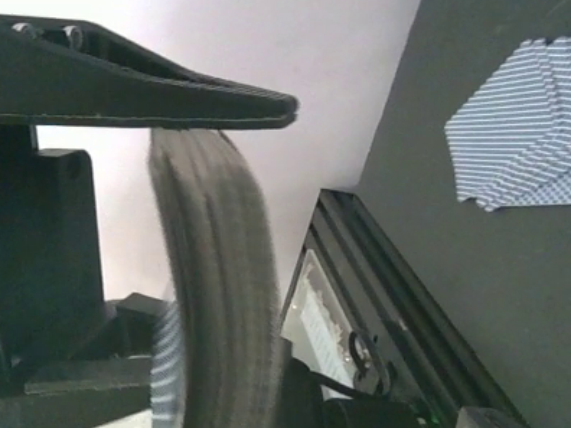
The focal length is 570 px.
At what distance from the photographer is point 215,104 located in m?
0.120

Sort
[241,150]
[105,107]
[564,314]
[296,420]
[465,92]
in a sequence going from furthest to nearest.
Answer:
1. [241,150]
2. [465,92]
3. [296,420]
4. [564,314]
5. [105,107]

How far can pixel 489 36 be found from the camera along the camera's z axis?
380 millimetres

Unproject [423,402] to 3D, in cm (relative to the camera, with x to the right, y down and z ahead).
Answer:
(8.7, 12.0, 36.4)

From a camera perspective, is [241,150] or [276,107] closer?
[276,107]

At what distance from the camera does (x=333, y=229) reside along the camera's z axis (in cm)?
57.1

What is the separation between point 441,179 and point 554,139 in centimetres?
10.6

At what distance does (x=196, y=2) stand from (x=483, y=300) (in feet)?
1.151

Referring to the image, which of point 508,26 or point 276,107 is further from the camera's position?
point 508,26

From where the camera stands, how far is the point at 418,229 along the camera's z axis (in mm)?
429

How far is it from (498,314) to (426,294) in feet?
0.254

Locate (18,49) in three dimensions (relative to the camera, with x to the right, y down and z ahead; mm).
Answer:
(-56, -35, 115)

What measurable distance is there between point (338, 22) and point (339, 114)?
0.296 ft

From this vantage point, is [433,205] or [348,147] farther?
[348,147]

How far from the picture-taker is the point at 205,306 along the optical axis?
100 mm

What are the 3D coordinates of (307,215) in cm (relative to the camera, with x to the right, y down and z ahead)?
(2.4, 0.2, 64.1)

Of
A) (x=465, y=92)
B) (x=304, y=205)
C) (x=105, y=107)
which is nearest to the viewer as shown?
(x=105, y=107)

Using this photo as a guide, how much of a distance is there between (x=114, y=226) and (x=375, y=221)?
28.1cm

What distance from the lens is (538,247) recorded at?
1.023 ft

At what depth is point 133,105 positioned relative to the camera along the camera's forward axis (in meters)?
0.118

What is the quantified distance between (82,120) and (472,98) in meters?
0.315

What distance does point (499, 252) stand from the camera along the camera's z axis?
34.1 centimetres

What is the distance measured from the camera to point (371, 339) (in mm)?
453
